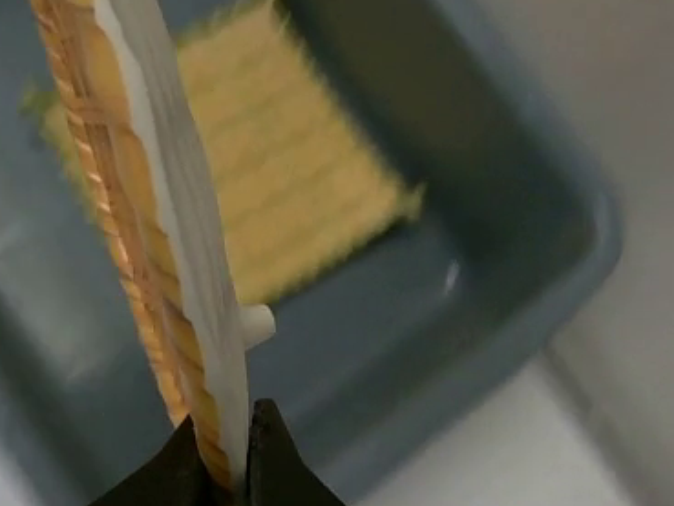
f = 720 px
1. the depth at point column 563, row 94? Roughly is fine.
46 centimetres
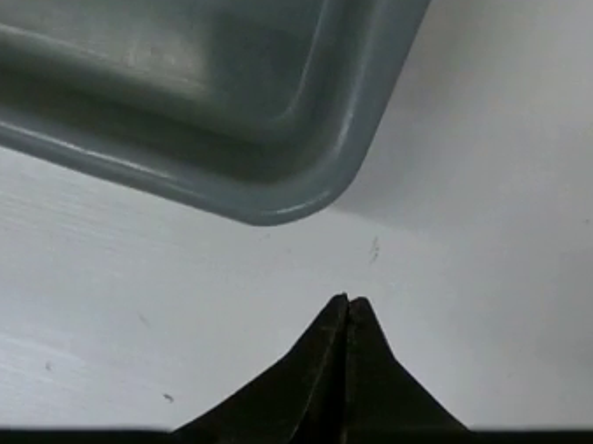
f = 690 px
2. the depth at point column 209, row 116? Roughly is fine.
45 centimetres
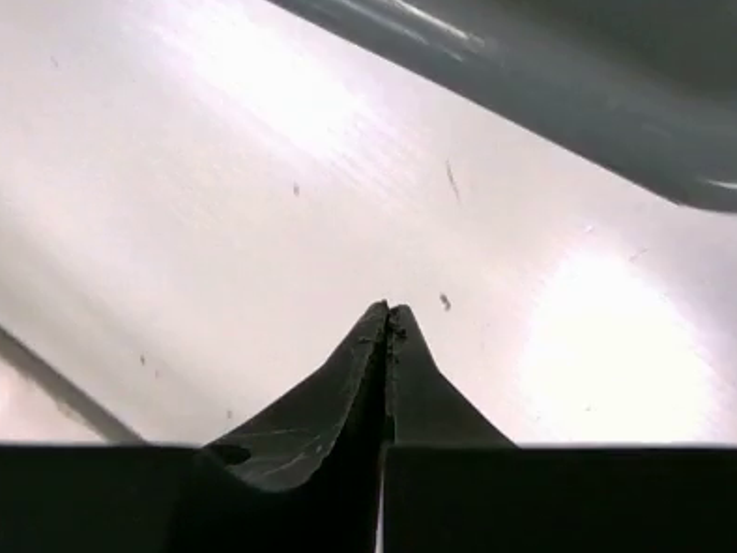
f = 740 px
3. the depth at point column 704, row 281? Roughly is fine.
28 centimetres
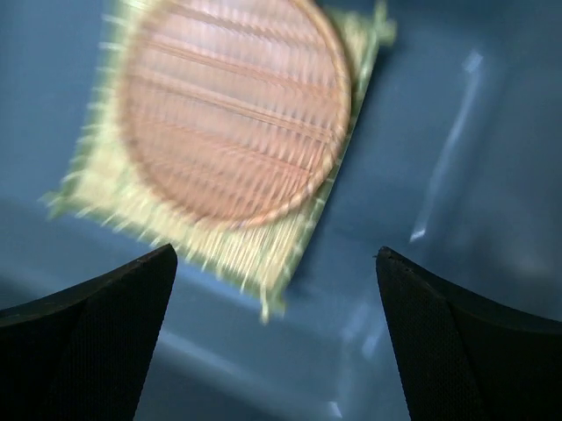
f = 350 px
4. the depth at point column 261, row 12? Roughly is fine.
23 centimetres
